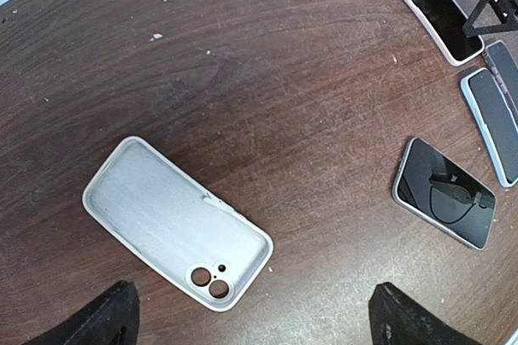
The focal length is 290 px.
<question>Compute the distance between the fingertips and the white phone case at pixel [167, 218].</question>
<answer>The gap between the jaw tips and the white phone case at pixel [167, 218] is about 14.2 cm.</answer>
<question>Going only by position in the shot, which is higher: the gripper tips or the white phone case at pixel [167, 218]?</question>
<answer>In the shot, the white phone case at pixel [167, 218] appears higher than the gripper tips.</answer>
